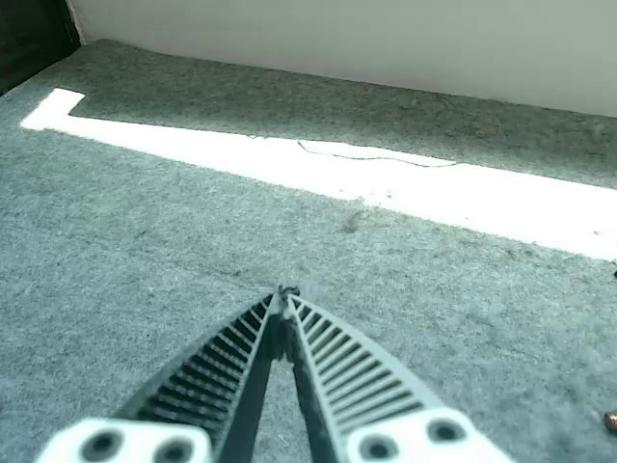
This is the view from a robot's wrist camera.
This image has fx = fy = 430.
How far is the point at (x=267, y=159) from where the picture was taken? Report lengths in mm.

Around 402 mm.

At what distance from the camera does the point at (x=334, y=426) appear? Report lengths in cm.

Around 8.3 cm.

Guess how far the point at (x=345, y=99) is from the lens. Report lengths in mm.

Around 468 mm.

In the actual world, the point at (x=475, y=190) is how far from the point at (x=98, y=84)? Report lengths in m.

Around 0.426 m.

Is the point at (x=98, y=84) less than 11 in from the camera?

Nope.

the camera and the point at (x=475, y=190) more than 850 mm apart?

Nope.

